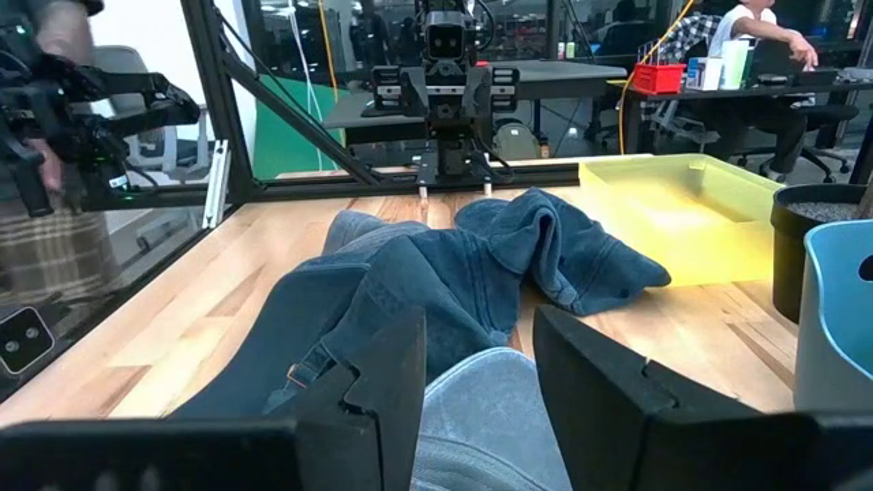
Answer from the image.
- If the blue bin near (843, 373) were pushed a little toward the right edge of the frame, would it get farther from the centre?
= yes
- If the arm reached for the image centre instead of the blue bin near (843, 373), which way would it need to shift to reach the blue bin near (843, 373), right or left?
= right
